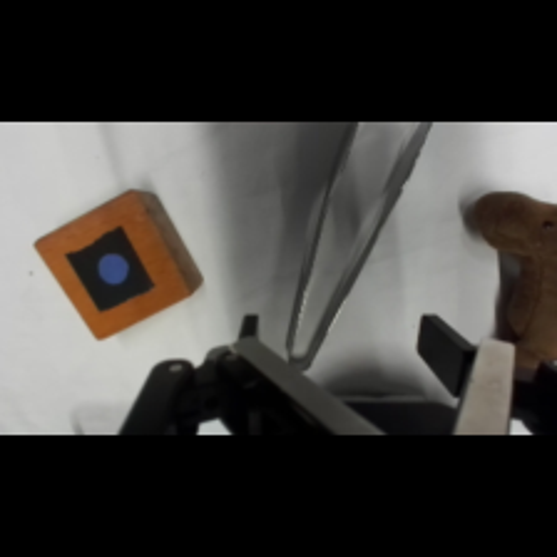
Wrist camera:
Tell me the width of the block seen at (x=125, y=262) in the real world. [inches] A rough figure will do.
Somewhere near 4 inches.

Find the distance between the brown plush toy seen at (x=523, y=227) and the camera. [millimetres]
223 millimetres, roughly.

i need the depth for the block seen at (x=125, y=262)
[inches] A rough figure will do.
Somewhere near 9 inches.

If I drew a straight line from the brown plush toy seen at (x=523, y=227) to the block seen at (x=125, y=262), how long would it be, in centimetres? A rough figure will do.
Approximately 30 centimetres.

